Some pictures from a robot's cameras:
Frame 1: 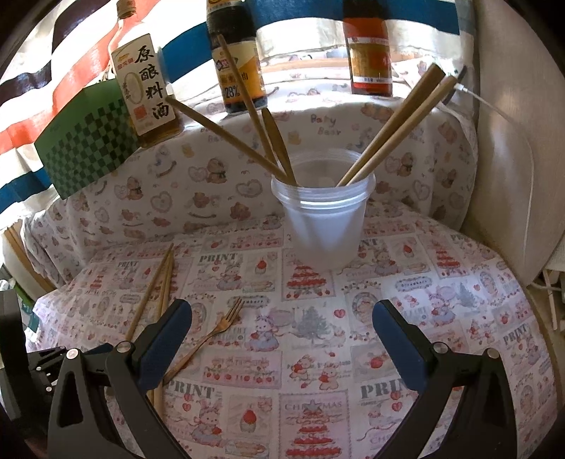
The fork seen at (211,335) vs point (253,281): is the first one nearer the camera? yes
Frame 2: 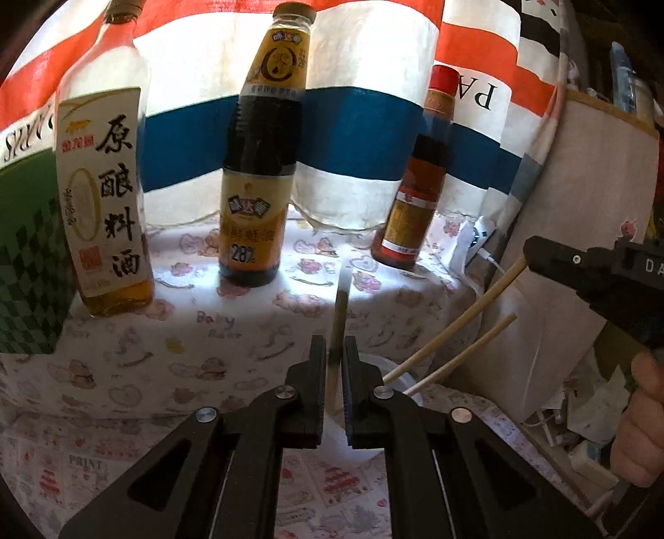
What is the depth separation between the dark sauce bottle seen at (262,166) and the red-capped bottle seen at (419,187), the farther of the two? 90 mm
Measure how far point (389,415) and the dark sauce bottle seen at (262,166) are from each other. 171 mm
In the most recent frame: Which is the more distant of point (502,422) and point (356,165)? point (502,422)
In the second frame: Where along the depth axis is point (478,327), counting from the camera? 357 mm
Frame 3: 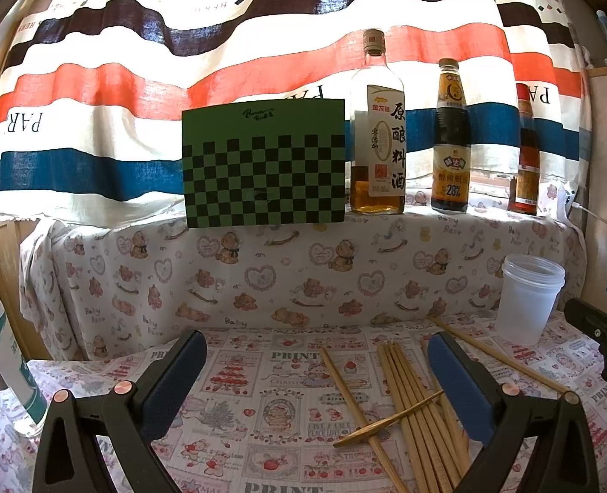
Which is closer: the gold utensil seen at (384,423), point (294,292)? the gold utensil seen at (384,423)
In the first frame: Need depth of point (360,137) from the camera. 237 mm
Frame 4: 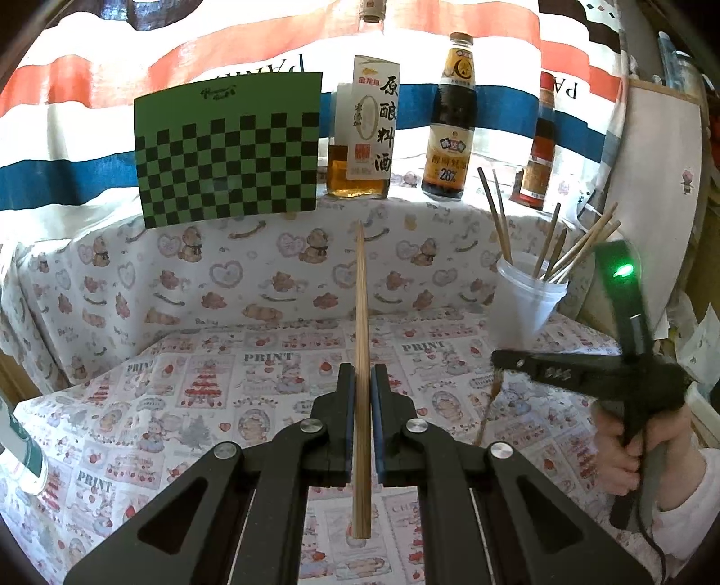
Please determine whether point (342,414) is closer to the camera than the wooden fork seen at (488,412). yes
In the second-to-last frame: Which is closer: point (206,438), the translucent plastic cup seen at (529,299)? point (206,438)
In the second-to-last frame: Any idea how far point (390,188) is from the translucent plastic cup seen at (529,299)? 227 mm
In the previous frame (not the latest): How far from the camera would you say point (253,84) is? 323 mm
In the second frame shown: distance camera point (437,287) 300 mm
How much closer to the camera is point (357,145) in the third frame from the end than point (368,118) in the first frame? 62 mm
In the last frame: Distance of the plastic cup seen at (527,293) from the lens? 267 mm
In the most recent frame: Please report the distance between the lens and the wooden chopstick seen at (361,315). 154 mm
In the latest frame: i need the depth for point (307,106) 188 mm
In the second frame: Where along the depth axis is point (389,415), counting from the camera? 69 mm
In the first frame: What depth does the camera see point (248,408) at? 135 mm
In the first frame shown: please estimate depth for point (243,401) 140 mm
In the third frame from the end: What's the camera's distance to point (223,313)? 186 mm
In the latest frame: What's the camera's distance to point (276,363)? 275 mm
